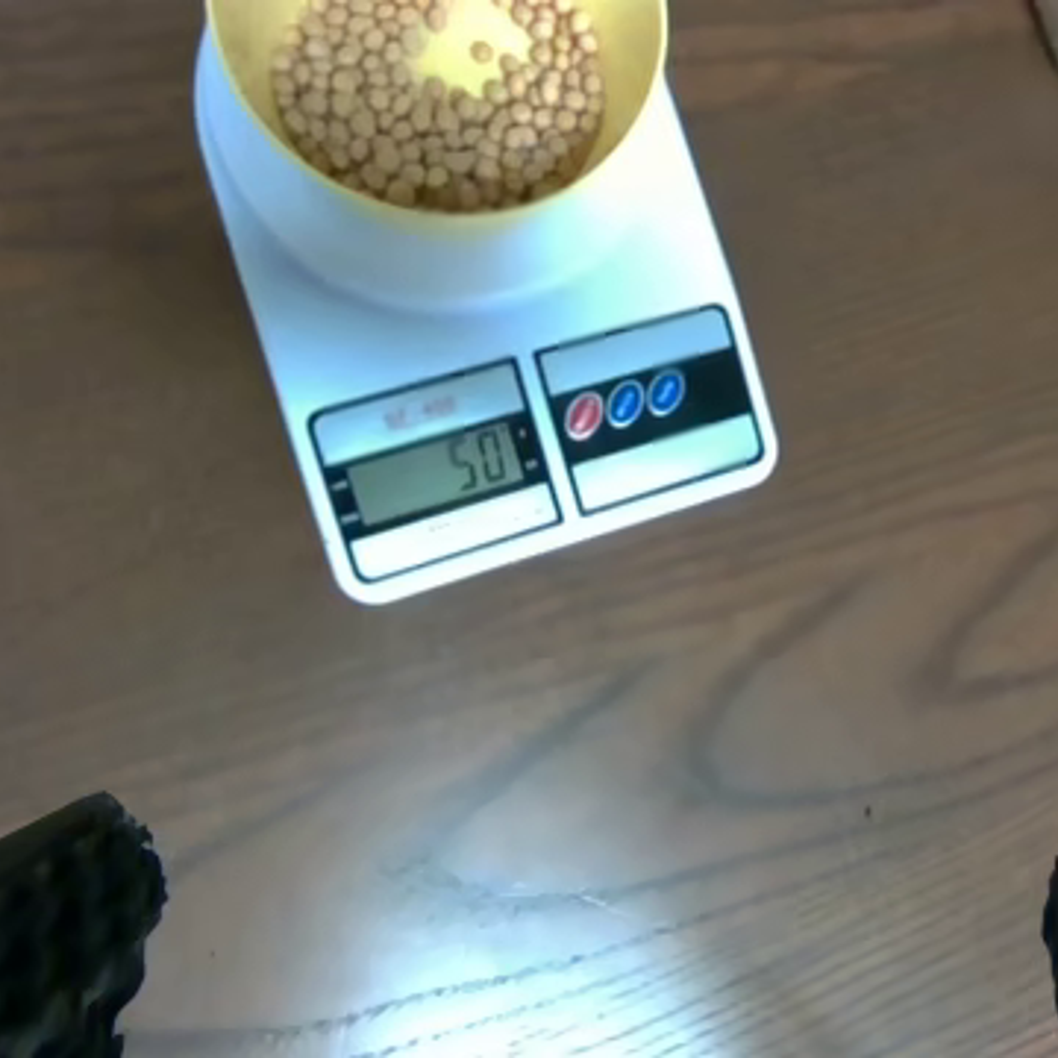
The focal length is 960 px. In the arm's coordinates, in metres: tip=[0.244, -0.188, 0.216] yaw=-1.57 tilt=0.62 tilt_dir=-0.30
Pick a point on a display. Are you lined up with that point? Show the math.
Display: at (433, 474)
Going straight down, the gripper lands at: (463, 720)
Error right in the picture ~ -0.013 m
Error up in the picture ~ 0.077 m
Picture right, in the arm's axes = (cos(yaw), sin(yaw)) = (cos(-1.57), sin(-1.57)) = (0.001, -1.000)
Picture up, in the arm's axes = (-sin(yaw), cos(yaw)) = (1.000, 0.001)
Move = error right * picture right + error up * picture up = -0.013 * (0.001, -1.000) + 0.077 * (1.000, 0.001) = (0.077, 0.013) m
Target = tip + move = (0.244, -0.188) + (0.077, 0.013) = (0.321, -0.175) m
Length of the move = sqrt(0.077**2 + 0.013**2) = 0.078 m
Lined up (within 0.02 m)? 0.078 >= 0.02, so no
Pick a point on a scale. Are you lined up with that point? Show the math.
Scale: at (530, 412)
Going straight down, the gripper lands at: (463, 720)
Error right in the picture ~ 0.017 m
Error up in the picture ~ 0.099 m
Picture right, in the arm's axes = (cos(yaw), sin(yaw)) = (cos(-1.57), sin(-1.57)) = (0.001, -1.000)
Picture up, in the arm's axes = (-sin(yaw), cos(yaw)) = (1.000, 0.001)
Move = error right * picture right + error up * picture up = 0.017 * (0.001, -1.000) + 0.099 * (1.000, 0.001) = (0.099, -0.017) m
Target = tip + move = (0.244, -0.188) + (0.099, -0.017) = (0.343, -0.205) m
Length of the move = sqrt(0.099**2 + (-0.017)**2) = 0.100 m
Lined up (within 0.02 m)? 0.100 >= 0.02, so no
